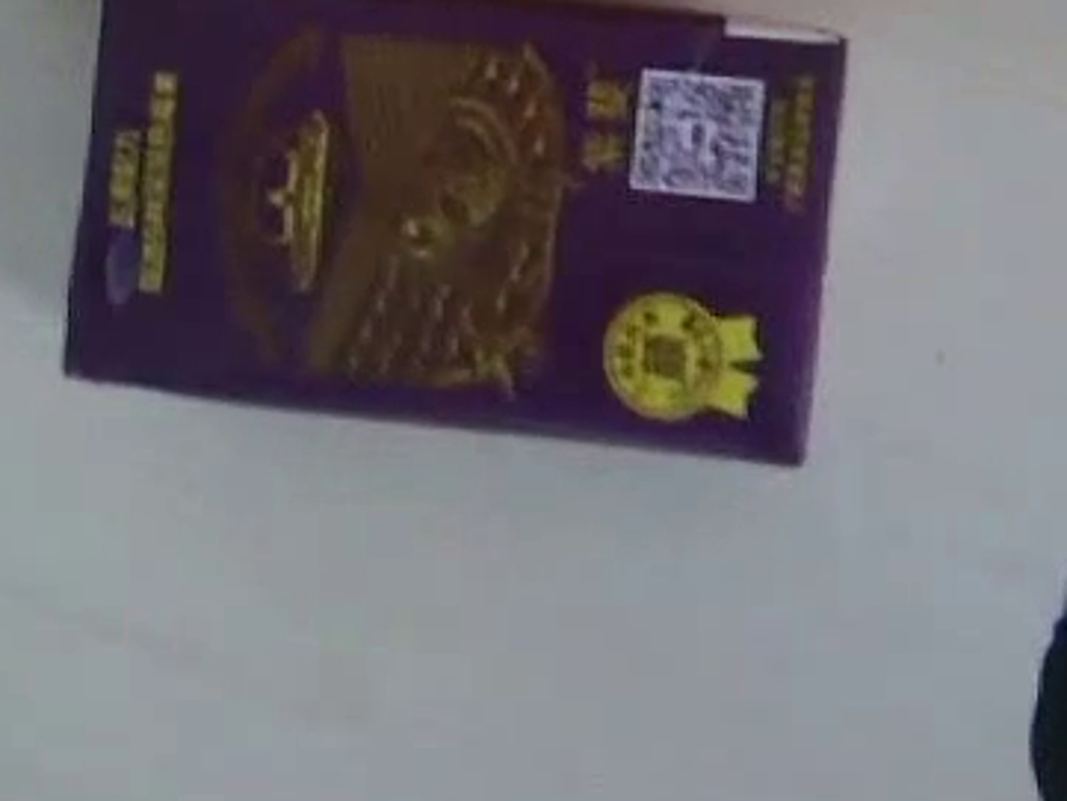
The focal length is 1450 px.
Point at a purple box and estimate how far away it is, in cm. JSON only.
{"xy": [379, 202], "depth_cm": 16.2}
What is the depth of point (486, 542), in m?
0.20
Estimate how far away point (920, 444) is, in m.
0.19
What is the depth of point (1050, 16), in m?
0.19
